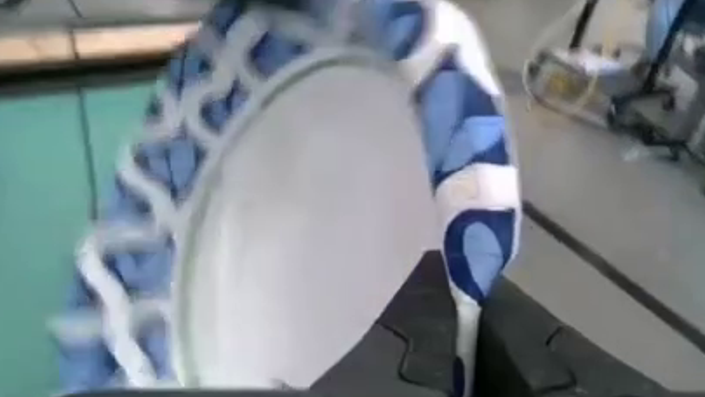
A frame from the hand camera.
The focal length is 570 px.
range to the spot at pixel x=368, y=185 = 0.15 m
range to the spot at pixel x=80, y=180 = 0.52 m
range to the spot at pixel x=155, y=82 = 0.68 m
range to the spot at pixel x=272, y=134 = 0.19 m
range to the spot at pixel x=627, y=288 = 1.95 m
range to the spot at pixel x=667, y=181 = 2.62 m
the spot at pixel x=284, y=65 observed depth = 0.18 m
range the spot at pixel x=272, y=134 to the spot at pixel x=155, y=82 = 0.54 m
